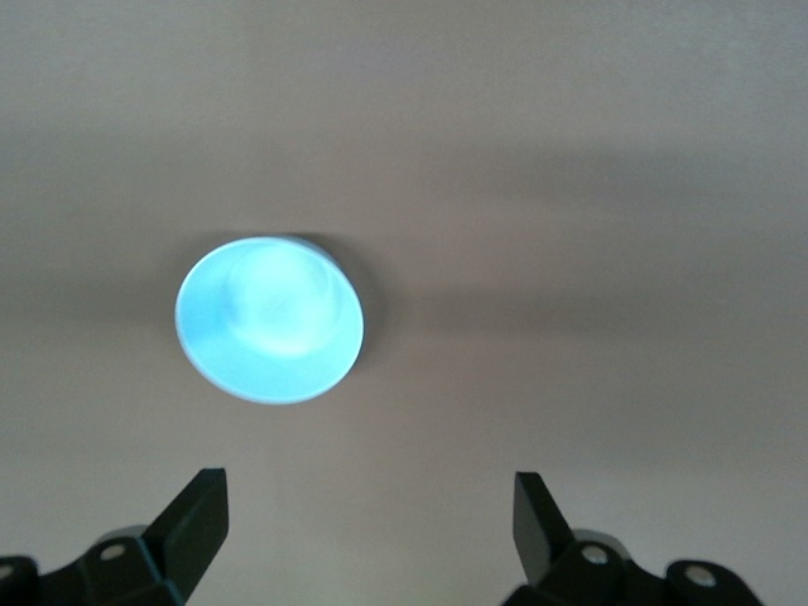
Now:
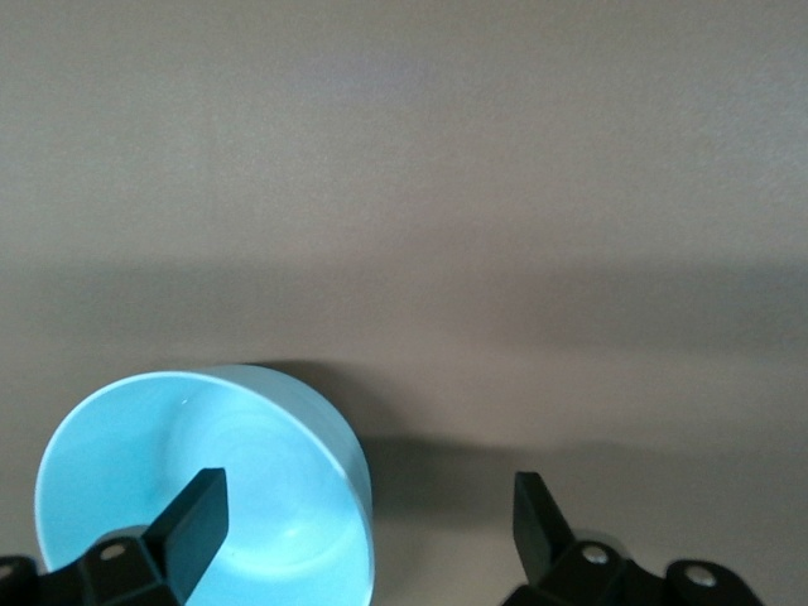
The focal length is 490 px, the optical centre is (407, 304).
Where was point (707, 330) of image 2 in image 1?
[524, 215]
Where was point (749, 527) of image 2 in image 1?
[538, 311]
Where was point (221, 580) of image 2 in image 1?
[265, 358]
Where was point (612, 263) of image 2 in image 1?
[481, 180]
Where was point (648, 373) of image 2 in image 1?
[496, 237]
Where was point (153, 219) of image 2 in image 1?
[214, 146]
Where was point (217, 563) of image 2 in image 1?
[261, 350]
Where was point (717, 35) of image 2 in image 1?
[536, 65]
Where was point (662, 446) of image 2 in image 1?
[501, 274]
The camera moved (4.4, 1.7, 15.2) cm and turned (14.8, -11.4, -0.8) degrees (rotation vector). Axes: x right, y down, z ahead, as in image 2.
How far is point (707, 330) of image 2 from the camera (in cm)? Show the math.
Match in image 1: (524, 215)
Lens distortion: small
With the camera's turn undone = (524, 215) rotated by (-14.8, 11.4, 0.8) degrees = (632, 344)
Parallax in x = 632 − 707 = -75 px
Pixels from centre = 632 − 407 = 225 px
Depth = (focal length × move right − pixels from centre × move ahead) ÷ parallax = (490 × 4.4 − 225 × 15.2) ÷ (-75) = (2156 − 3420) ÷ (-75) = -1264 ÷ (-75) = 16.9 cm
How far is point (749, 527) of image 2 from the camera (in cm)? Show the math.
Match in image 1: (538, 311)
Lens distortion: small
With the camera's turn undone = (538, 311) rotated by (-14.8, 11.4, 0.8) degrees = (657, 450)
Parallax in x = 657 − 749 = -92 px
Pixels from centre = 657 − 407 = 250 px
Depth = (focal length × move right − pixels from centre × move ahead) ÷ parallax = (490 × 4.4 − 250 × 15.2) ÷ (-92) = (2156 − 3800) ÷ (-92) = -1644 ÷ (-92) = 17.9 cm
